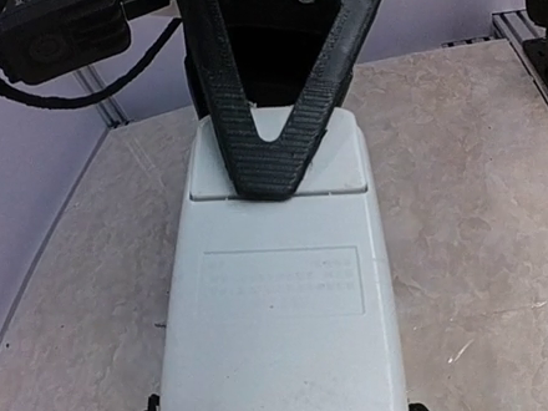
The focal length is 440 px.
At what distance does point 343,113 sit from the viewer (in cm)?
13.3

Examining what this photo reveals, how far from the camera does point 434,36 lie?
66.5 centimetres

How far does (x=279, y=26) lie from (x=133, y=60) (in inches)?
28.02

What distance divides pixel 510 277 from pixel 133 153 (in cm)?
57.6

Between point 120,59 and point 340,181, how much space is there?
29.99 inches

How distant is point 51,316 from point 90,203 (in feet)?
0.669

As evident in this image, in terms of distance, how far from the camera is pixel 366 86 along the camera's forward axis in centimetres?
58.7

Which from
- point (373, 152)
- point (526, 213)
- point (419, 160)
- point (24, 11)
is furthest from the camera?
point (373, 152)

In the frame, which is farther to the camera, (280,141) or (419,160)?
(419,160)

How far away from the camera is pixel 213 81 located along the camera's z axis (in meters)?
0.118

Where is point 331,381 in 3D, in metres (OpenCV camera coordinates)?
(0.012, 0.036, 0.084)

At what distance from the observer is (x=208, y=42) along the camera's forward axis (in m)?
0.119

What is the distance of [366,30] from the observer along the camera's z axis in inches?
4.84

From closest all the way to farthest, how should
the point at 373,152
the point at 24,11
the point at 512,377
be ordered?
the point at 24,11 → the point at 512,377 → the point at 373,152

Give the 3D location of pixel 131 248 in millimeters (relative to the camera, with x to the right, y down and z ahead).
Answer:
(-177, 53, 527)

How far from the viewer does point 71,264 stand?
549 millimetres

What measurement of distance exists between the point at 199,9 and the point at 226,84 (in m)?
0.026

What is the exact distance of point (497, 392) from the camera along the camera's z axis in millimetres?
268

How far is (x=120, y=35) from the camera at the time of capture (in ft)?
0.507

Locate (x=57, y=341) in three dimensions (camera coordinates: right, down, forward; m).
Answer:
(-0.255, 0.160, 0.460)

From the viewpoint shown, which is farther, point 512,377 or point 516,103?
point 516,103

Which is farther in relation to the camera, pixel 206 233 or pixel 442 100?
pixel 442 100

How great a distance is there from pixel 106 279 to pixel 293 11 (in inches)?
17.90
